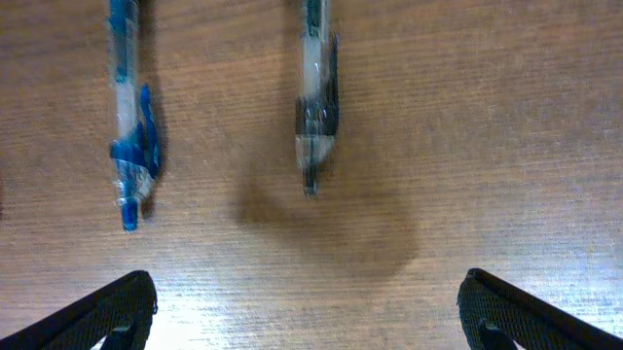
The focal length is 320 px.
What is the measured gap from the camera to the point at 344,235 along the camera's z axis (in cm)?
11.7

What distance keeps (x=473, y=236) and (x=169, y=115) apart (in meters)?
0.121

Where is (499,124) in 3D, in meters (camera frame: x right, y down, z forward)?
(0.064, -0.018, 0.108)

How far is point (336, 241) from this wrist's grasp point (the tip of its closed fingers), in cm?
2.6

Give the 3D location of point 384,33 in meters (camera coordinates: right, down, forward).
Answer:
(0.025, -0.050, 0.111)

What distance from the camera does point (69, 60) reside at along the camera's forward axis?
126 mm

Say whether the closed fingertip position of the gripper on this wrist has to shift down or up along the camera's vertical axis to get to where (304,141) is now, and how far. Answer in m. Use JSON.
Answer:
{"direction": "up", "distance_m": 0.045}

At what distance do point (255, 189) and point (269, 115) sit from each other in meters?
0.028

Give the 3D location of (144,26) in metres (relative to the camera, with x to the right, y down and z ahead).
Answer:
(-0.065, -0.058, 0.121)

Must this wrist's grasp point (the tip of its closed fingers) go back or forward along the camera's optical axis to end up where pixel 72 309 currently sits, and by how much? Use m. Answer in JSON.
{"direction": "back", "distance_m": 0.027}

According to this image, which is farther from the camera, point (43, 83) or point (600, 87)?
point (43, 83)

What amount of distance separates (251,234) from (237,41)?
2.87 inches

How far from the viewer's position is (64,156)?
129mm

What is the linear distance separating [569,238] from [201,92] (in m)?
0.142

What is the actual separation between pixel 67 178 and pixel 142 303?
7.5cm

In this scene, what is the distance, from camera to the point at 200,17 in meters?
0.118

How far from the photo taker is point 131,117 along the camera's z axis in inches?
4.56

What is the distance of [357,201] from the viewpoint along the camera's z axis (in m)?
0.115

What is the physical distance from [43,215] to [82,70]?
63 millimetres

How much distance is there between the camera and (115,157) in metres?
0.114

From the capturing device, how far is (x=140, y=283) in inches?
3.46

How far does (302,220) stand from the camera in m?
0.118

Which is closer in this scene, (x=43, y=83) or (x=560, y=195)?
(x=560, y=195)

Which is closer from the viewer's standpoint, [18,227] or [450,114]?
[450,114]

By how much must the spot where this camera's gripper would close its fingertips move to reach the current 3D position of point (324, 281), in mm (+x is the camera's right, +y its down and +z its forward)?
(5, 6, 23)
